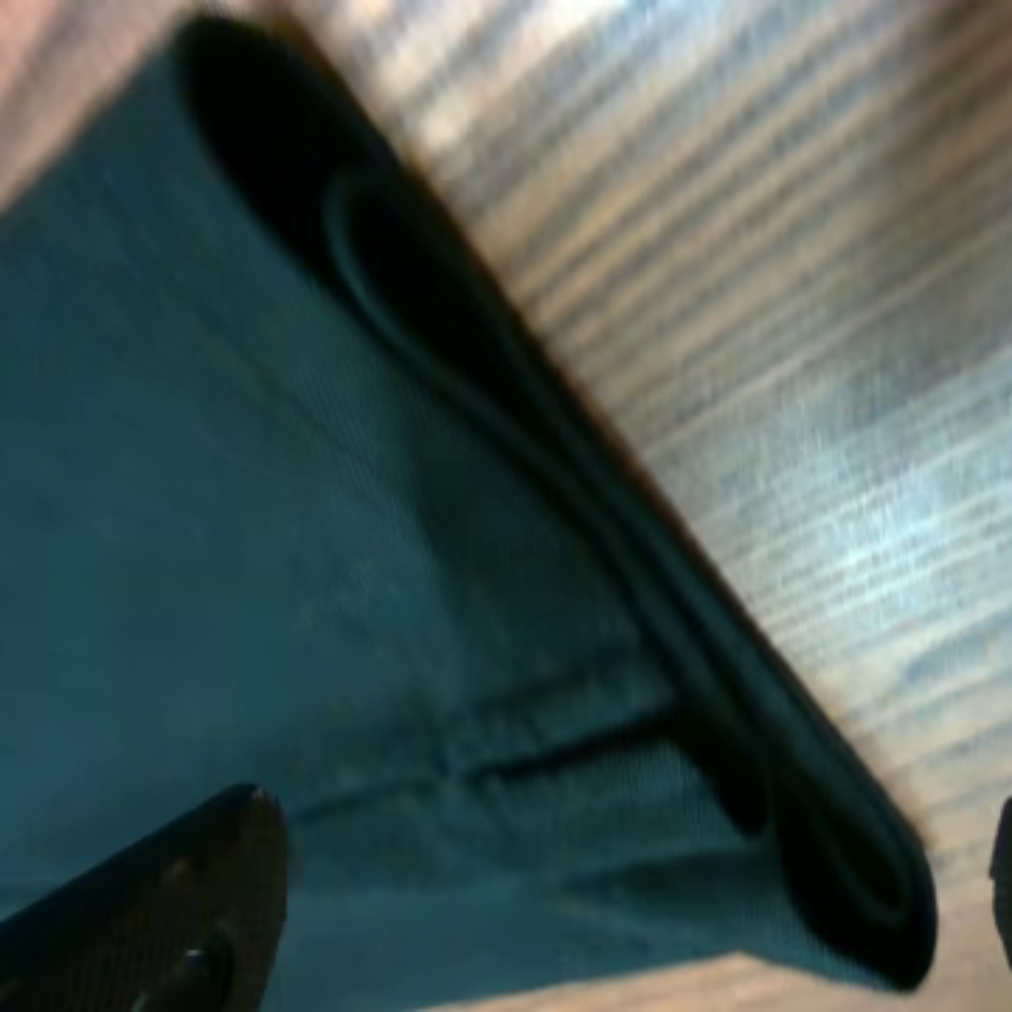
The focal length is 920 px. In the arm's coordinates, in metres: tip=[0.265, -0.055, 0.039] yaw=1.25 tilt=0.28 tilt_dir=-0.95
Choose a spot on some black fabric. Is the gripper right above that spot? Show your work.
Black fabric: pixel (206, 529)
Where the gripper would land: (696, 540)
Error right in the picture ≈ -0.080 m
Error up in the picture ≈ -0.009 m
Picture right, in the arm's axes = (cos(yaw), sin(yaw)) = (cos(1.25), sin(1.25)) = (0.315, 0.949)
Picture up, in the arm's axes = (-sin(yaw), cos(yaw)) = (-0.949, 0.315)
Move = error right × picture right + error up × picture up = -0.080 × (0.315, 0.949) + (-0.009) × (-0.949, 0.315) = (-0.017, -0.079) m
New position = tip + move = (0.265, -0.055) + (-0.017, -0.079) = (0.248, -0.134) m
Length of the move = √((-0.017)² + (-0.079)²) = 0.081 m
Lined up (within 0.02 m)? 0.081 ≥ 0.02, so no
